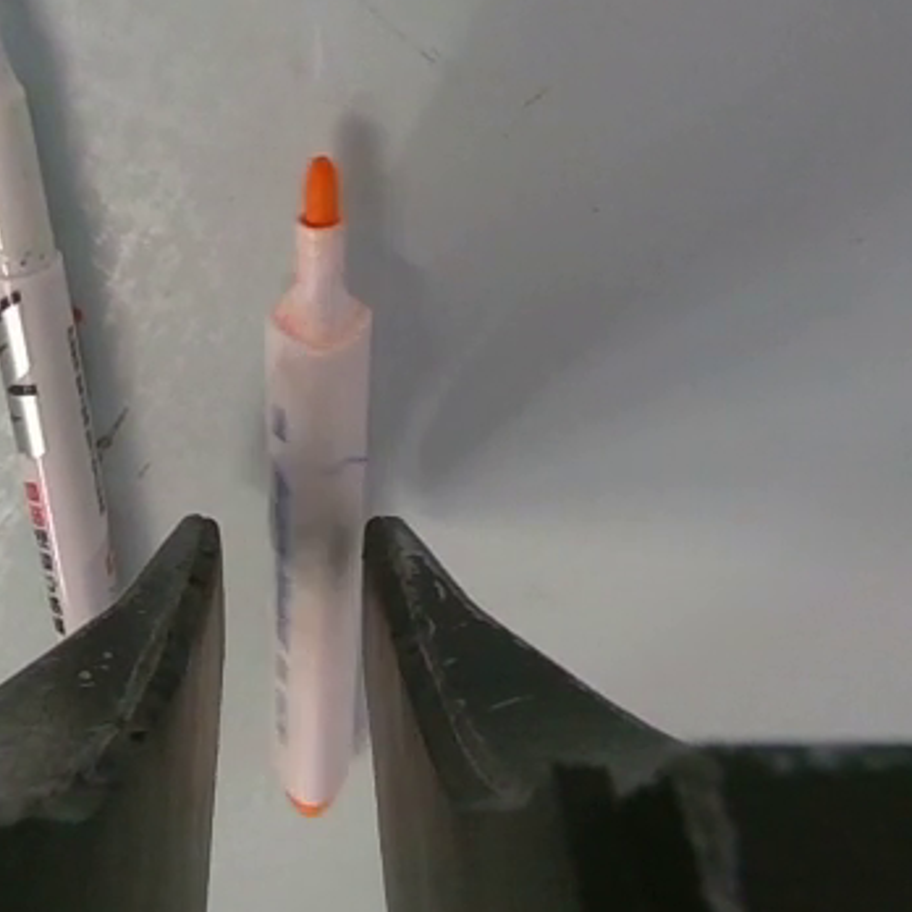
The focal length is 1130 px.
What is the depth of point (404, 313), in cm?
13.6
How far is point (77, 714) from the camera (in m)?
0.083
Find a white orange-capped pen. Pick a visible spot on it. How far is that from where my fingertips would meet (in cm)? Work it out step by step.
Where the fingertips would meet: at (289, 536), depth ≈ 14.9 cm
White orange-capped pen: at (321, 321), depth ≈ 13.0 cm
Ahead = object depth − fingertip depth = 13.0 − 14.9 = -1.9 cm
Right of the fingertips ≈ 0.4 cm
Down from the fingertips ≈ -2.7 cm
Distance = √(ahead² + right² + down²) = √((-1.9)² + 0.4² + (-2.7)²) = 3.3 cm
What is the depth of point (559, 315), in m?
0.133
